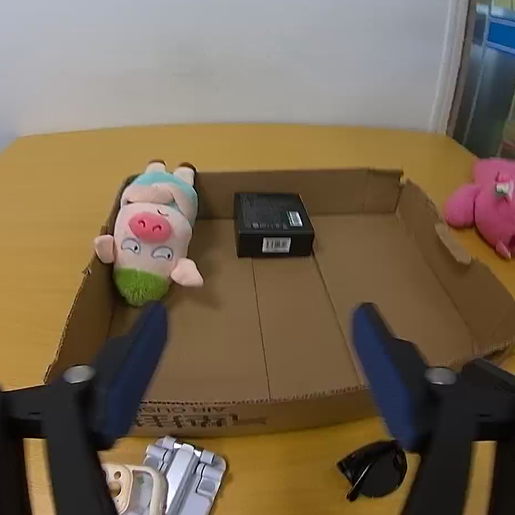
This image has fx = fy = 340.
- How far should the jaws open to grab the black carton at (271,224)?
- 10.3 cm
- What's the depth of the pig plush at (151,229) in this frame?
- 33.9 cm
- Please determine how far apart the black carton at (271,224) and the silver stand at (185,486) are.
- 32.5 cm
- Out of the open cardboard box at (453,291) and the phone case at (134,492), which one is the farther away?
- The open cardboard box
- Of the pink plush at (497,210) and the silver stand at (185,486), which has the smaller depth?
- The silver stand
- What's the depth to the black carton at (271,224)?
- 44.7 cm
